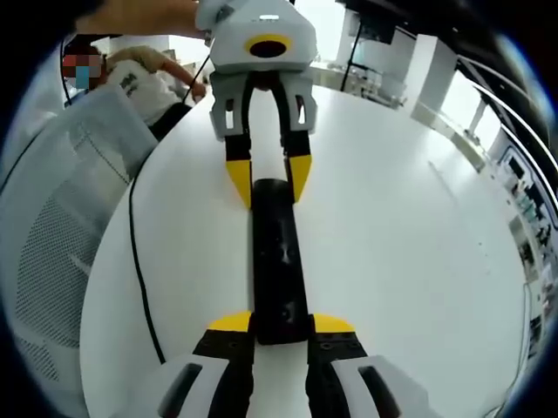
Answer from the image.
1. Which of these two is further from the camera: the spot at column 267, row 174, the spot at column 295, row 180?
spot at column 267, row 174
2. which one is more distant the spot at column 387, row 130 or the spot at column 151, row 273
spot at column 387, row 130
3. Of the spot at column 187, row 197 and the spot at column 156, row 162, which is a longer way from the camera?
spot at column 156, row 162
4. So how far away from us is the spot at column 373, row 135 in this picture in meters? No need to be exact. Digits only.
0.33
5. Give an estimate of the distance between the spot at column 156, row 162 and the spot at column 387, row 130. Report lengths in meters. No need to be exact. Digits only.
0.52
